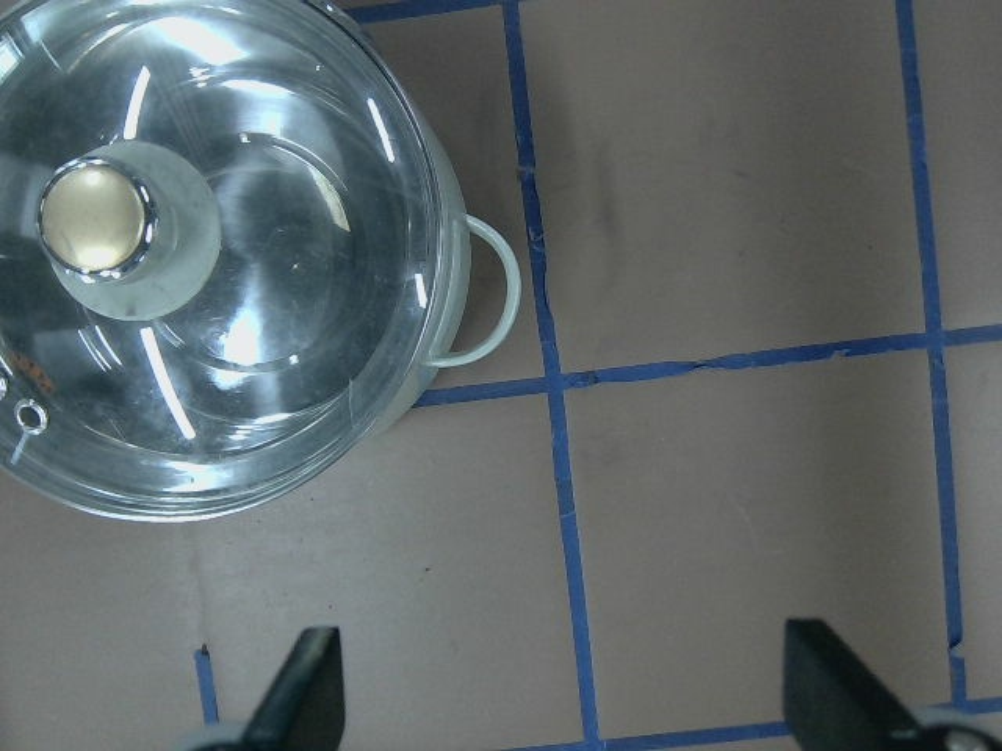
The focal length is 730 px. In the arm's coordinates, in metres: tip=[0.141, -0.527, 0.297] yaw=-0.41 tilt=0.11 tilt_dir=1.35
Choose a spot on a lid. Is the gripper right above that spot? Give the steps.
Lid: pixel (165, 212)
Going straight down, the gripper lands at: (535, 467)
Offset right in the image ~ -0.138 m
Offset up in the image ~ 0.121 m
Image right, in the arm's axes = (cos(yaw), sin(yaw)) = (cos(-0.41), sin(-0.41)) = (0.917, -0.399)
Image up, in the arm's axes = (-sin(yaw), cos(yaw)) = (0.399, 0.917)
Move = offset right * image right + offset up * image up = -0.138 * (0.917, -0.399) + 0.121 * (0.399, 0.917) = (-0.078, 0.166) m
New position = tip + move = (0.141, -0.527) + (-0.078, 0.166) = (0.063, -0.361) m
Length of the move = sqrt((-0.078)**2 + 0.166**2) = 0.183 m
Lined up (within 0.02 m)? 0.183 >= 0.02, so no
